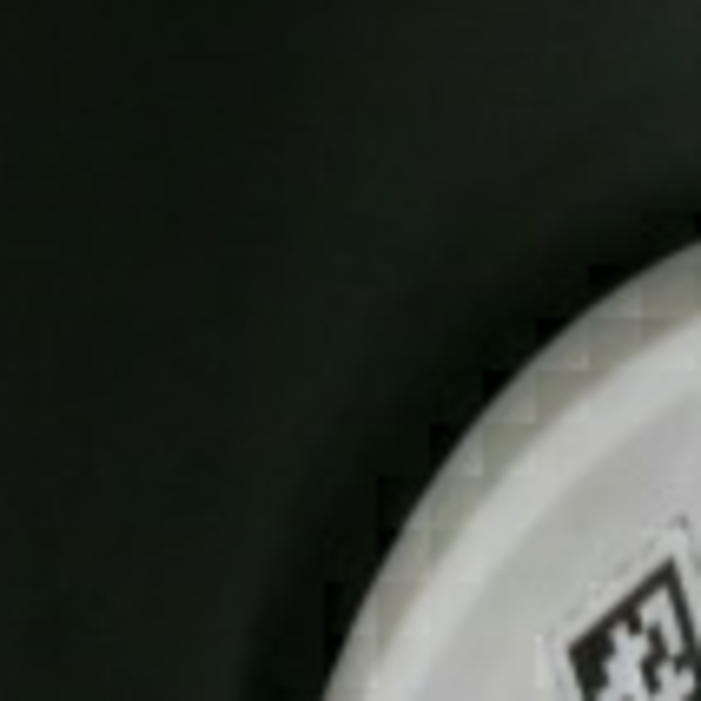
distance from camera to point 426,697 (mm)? 180 mm
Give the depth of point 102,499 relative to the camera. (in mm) 178 mm
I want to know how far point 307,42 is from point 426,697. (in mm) 66 mm
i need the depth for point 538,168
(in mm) 170 mm
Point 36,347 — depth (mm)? 173 mm
